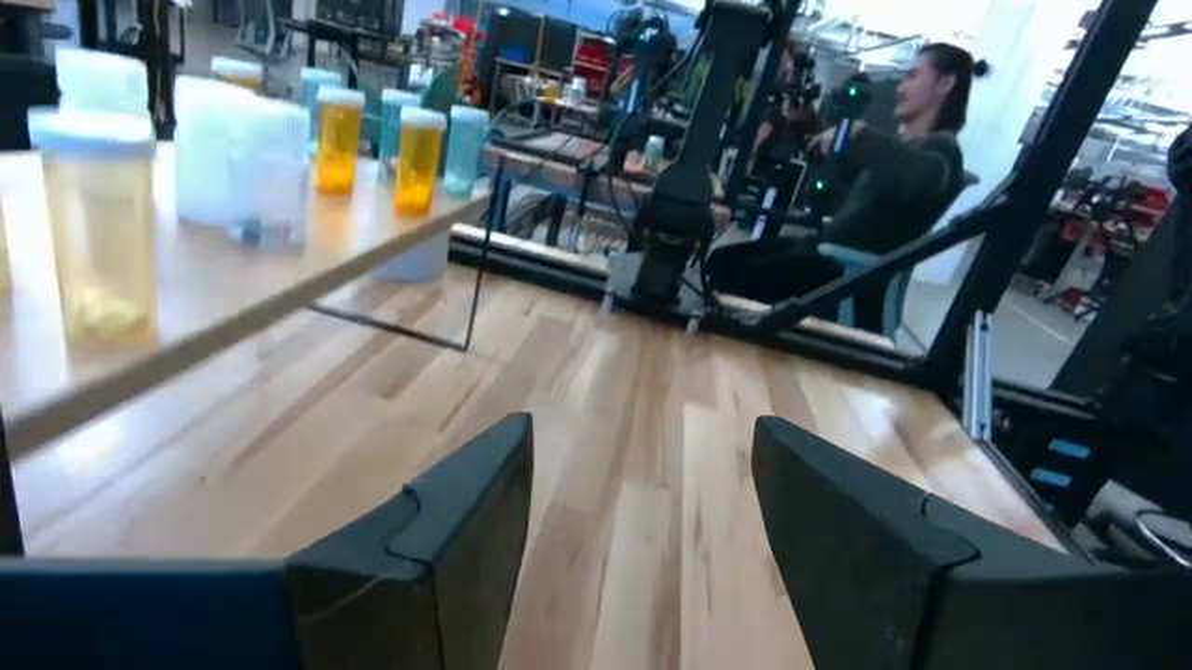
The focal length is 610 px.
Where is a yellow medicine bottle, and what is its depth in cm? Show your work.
Position in the image: (341, 101)
Edge pixels: (338, 193), (341, 88)
Span in the image = sqrt((341 - 338)^2 + (193 - 88)^2) = 105 px
True span ≈ 6.2 cm
Depth = focal length * true span / span in the image = 610 * 6.2 / 105 = 36.0 cm
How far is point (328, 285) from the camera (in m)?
0.269
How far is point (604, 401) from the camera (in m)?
0.526
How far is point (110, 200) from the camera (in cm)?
16.2
